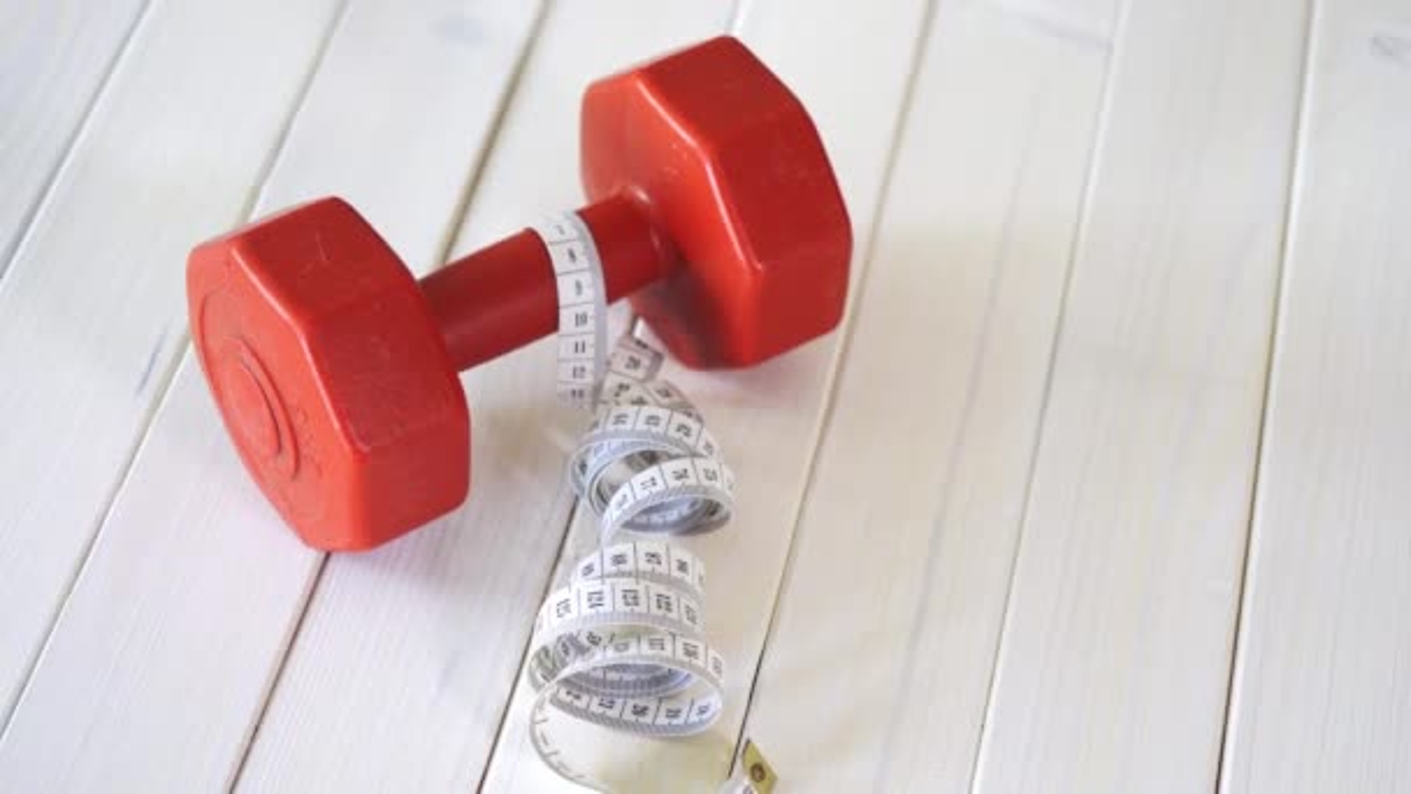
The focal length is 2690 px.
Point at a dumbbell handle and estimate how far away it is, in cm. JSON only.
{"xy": [527, 282], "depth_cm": 82.4}
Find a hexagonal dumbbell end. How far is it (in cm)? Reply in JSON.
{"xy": [328, 377], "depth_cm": 76.7}
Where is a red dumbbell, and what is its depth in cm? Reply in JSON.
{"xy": [404, 340], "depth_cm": 77.5}
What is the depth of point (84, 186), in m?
0.897
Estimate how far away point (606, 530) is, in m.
0.824
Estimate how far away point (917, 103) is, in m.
0.958
